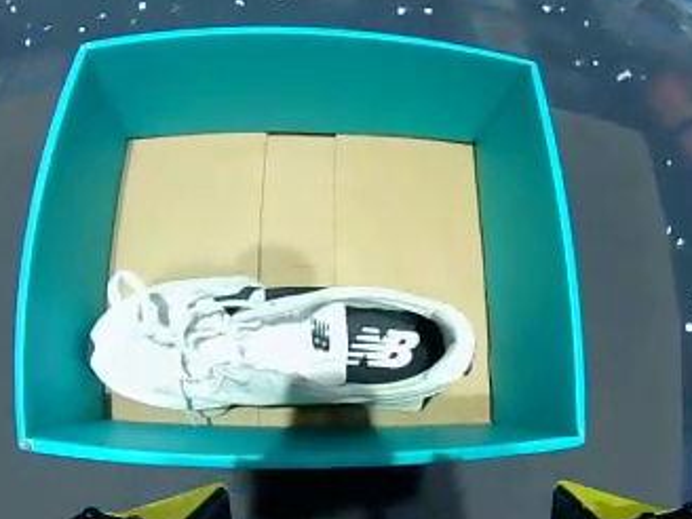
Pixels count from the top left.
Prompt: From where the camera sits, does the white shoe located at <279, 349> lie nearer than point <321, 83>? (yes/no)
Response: Yes.

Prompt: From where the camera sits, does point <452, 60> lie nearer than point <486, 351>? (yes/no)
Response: Yes.

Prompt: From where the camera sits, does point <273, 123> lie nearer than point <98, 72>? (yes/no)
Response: No.

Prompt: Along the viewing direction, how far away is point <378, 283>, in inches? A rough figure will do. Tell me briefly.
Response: 16 inches, roughly.

